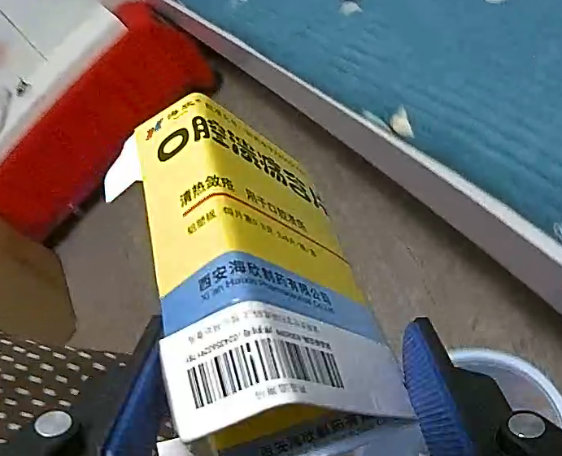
Check if point column 554, row 426 is closer to camera than point column 450, row 258. yes
Is distance camera to point column 101, row 137 smaller than 60 cm? no
need distance point column 450, row 258 to point column 448, row 439
Answer in a sentence. Point column 450, row 258 and point column 448, row 439 sit about 85.1 cm from each other.
Please report the distance between the lens and point column 306, row 23. Answer in a sentence. In this image, the depth of point column 306, row 23 is roughly 72.9 cm.
Point column 82, row 52 nearer to the lens than point column 446, row 324? no
Need depth of point column 448, row 439 from the camera. Answer in a sentence. From the lens, point column 448, row 439 is about 7.9 cm away.
